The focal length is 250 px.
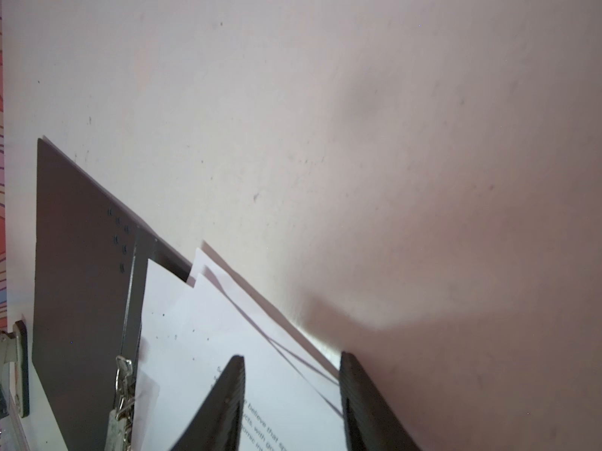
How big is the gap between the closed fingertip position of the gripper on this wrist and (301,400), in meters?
0.025

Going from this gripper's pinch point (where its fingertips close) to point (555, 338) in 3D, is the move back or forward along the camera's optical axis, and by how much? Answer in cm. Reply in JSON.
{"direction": "back", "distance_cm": 2.6}

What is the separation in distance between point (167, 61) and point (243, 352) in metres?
0.159

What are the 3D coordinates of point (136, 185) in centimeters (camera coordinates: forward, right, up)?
(17.1, -11.5, 2.6)

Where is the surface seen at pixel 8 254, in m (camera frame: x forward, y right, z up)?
(0.417, -0.510, -0.047)

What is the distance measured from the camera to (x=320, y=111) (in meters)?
0.097

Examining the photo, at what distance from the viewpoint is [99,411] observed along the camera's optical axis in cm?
22.8

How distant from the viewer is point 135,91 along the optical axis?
0.544ft

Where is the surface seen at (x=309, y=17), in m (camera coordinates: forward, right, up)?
(0.097, 0.003, 0.075)

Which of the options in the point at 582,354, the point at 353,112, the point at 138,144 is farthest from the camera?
the point at 138,144

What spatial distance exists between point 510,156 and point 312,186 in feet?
0.196

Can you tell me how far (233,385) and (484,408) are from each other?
7.4 centimetres

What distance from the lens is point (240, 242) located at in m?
0.122

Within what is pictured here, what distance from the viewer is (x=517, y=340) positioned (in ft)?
0.235

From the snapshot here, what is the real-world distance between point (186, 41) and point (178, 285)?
130 millimetres

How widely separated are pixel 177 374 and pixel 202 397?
2.4 centimetres

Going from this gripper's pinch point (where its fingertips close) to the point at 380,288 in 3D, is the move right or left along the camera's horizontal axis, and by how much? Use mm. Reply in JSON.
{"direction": "right", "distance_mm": 33}

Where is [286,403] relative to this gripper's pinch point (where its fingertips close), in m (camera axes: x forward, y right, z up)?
(0.018, -0.001, -0.024)

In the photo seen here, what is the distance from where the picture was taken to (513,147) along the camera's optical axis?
0.070 m

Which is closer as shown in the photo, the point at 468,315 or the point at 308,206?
the point at 468,315

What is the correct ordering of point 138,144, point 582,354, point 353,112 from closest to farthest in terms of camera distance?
1. point 582,354
2. point 353,112
3. point 138,144

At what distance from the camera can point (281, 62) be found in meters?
0.105

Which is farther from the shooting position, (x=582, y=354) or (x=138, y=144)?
(x=138, y=144)

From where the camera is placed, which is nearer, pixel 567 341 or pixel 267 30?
pixel 567 341

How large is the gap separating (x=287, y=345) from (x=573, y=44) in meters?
0.124

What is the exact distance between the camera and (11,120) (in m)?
0.350

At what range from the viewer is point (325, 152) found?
0.097 m
